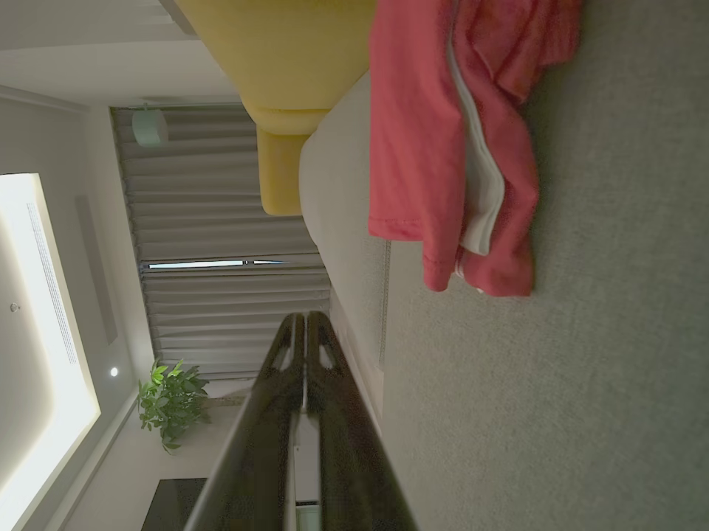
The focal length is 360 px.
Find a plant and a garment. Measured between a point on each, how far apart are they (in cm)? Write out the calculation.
Plant: pixel (171, 395), depth ~ 335.5 cm
Garment: pixel (512, 37), depth ~ 12.9 cm
Difference in the image plane ~ 164.5 cm
Depth difference = 335.5 - 12.9 = 322.6 cm
Distance = sqrt(difference in the image plane**2 + depth difference**2) = sqrt(164.5**2 + 322.6**2) = 362.1 cm
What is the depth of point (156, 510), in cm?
264.8
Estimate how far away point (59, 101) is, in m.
2.818
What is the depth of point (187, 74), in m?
2.129
